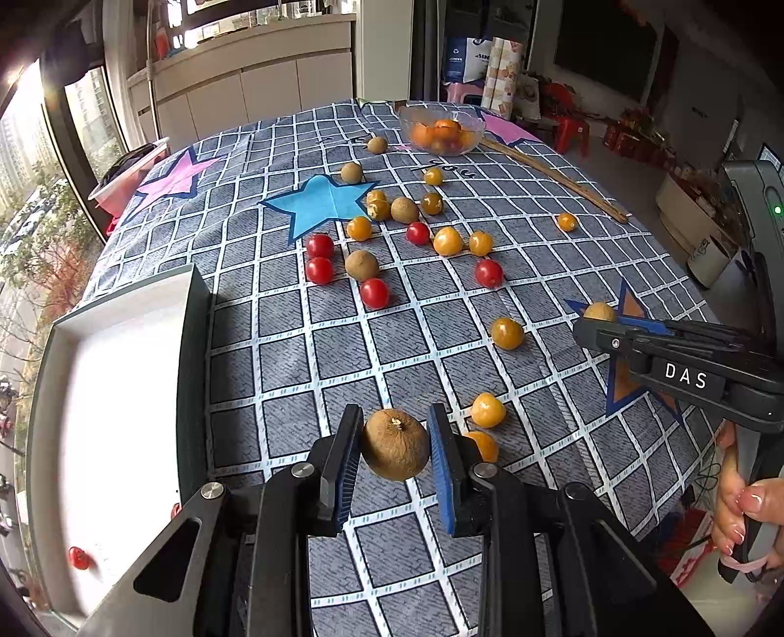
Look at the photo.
**Question:** If a vertical crop line were drawn between the blue star located at 319,202 and the round orange-yellow tomato located at 488,410, which side, left or right, should you keep to retain the round orange-yellow tomato located at 488,410?
**Answer:** right

**Question:** Subtracting the camera distance of the blue star located at 319,202 from that of the round orange-yellow tomato located at 488,410, is the result positive or negative?
**Answer:** negative

**Question:** Which direction, right or left, is a sideways-moving arm going if it passes over the round orange-yellow tomato located at 488,410 before the blue star located at 319,202?
**Answer:** left

